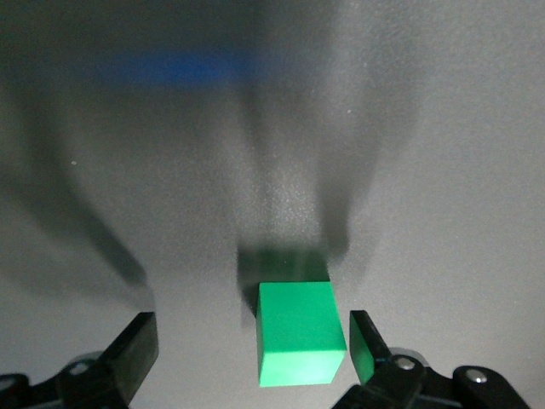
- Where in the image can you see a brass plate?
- I can't tell, because I don't see any brass plate.
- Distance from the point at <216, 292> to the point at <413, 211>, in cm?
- approx 9.4 cm
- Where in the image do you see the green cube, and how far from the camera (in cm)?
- <300, 332>, 13.8 cm
